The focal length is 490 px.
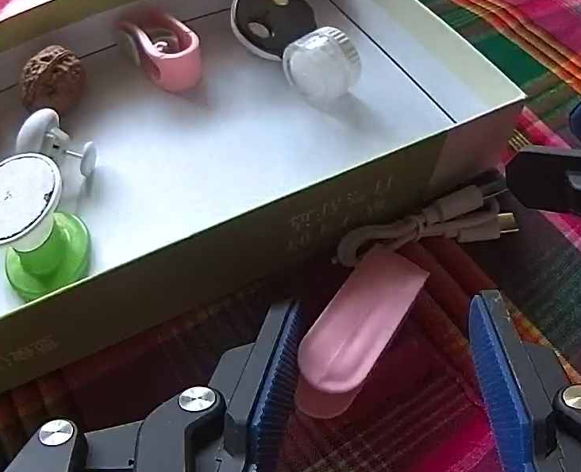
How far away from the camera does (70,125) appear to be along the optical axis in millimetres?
184

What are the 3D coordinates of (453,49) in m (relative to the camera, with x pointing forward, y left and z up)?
(0.163, -0.059, 0.069)

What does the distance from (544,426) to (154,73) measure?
0.606 ft

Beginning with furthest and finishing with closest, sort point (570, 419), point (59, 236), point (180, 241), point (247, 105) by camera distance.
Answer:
point (247, 105) → point (59, 236) → point (180, 241) → point (570, 419)

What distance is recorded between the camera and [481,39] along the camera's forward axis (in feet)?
0.716

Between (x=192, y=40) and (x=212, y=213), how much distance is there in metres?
0.076

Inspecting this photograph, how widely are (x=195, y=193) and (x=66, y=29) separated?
0.108m

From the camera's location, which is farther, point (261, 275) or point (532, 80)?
point (532, 80)

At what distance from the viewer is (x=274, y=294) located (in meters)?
0.147

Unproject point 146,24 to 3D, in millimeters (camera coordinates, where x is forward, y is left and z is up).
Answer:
(199, 68, 91)

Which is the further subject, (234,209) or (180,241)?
(234,209)

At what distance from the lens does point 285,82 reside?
19.6 cm

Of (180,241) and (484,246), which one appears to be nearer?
(180,241)

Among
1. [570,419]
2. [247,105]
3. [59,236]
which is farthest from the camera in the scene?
[247,105]

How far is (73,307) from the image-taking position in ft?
0.365

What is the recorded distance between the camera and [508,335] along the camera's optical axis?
0.093 meters

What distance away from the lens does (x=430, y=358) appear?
0.134 m

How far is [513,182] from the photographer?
0.433ft

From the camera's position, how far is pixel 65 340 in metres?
0.121

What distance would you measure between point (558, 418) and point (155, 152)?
6.09 inches

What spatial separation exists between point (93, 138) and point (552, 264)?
6.95 inches

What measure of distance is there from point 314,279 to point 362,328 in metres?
0.034

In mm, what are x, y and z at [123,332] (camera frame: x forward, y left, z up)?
(132, 48, -28)
